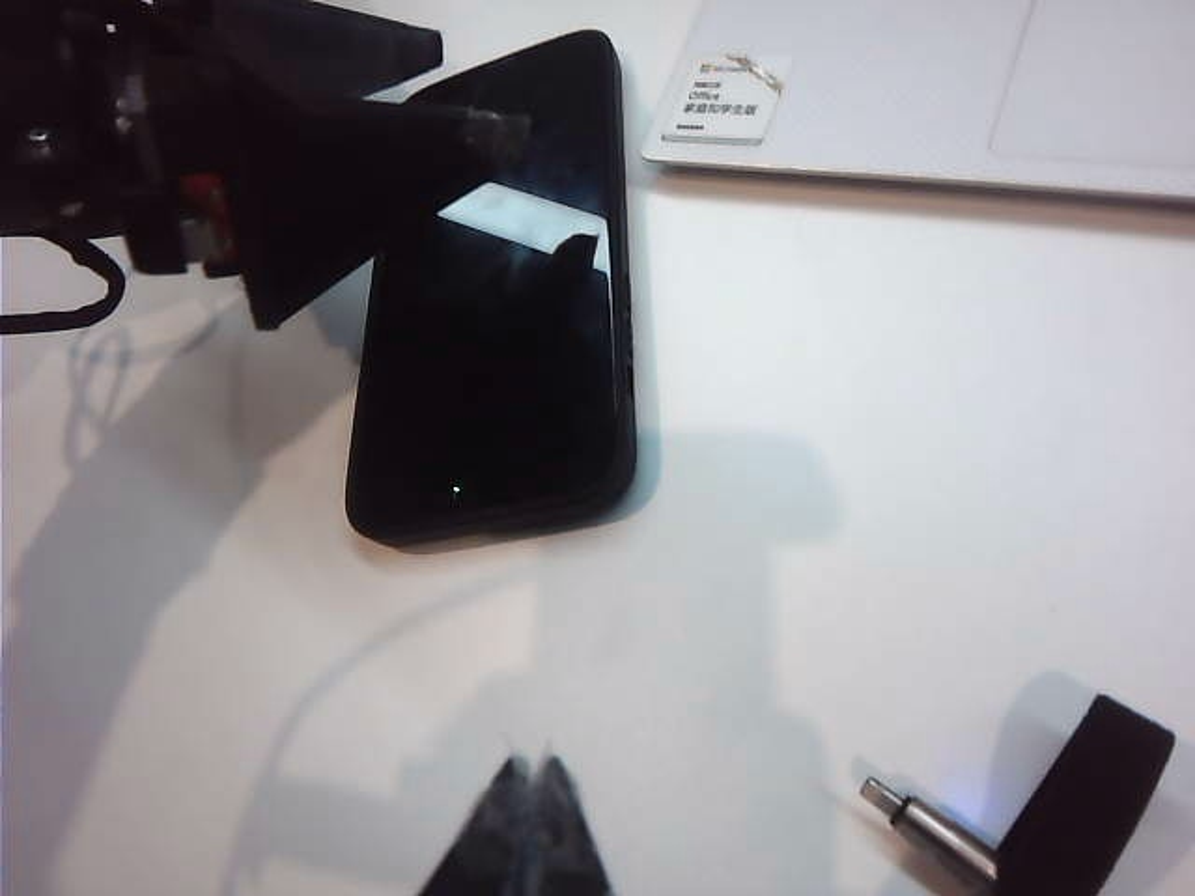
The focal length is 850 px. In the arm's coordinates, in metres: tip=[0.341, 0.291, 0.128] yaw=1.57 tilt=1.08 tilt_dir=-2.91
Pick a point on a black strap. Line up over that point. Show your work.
Black strap: at (1093, 786)
Going straight down, the gripper lands at: (745, 831)
Error right in the image ~ 0.062 m
Error up in the image ~ 0.005 m
Image right, in the arm's axes = (cos(yaw), sin(yaw)) = (cos(1.57), sin(1.57)) = (0.001, 1.000)
Image up, in the arm's axes = (-sin(yaw), cos(yaw)) = (-1.000, 0.001)
Move = error right * image right + error up * image up = 0.062 * (0.001, 1.000) + 0.005 * (-1.000, 0.001) = (-0.005, 0.062) m
Target = tip + move = (0.341, 0.291) + (-0.005, 0.062) = (0.336, 0.353) m
Distance to move = sqrt((-0.005)**2 + 0.062**2) = 0.062 m
Lined up before the move (within 0.02 m)? 0.062 >= 0.02, so no
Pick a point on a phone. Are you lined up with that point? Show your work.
Phone: at (495, 357)
Going straight down, the gripper lands at: (745, 831)
Error right in the image ~ -0.057 m
Error up in the image ~ 0.115 m
Image right, in the arm's axes = (cos(yaw), sin(yaw)) = (cos(1.57), sin(1.57)) = (0.001, 1.000)
Image up, in the arm's axes = (-sin(yaw), cos(yaw)) = (-1.000, 0.001)
Move = error right * image right + error up * image up = -0.057 * (0.001, 1.000) + 0.115 * (-1.000, 0.001) = (-0.115, -0.057) m
Target = tip + move = (0.341, 0.291) + (-0.115, -0.057) = (0.226, 0.234) m
Distance to move = sqrt((-0.115)**2 + (-0.057)**2) = 0.128 m
Lined up (within 0.02 m)? 0.128 >= 0.02, so no
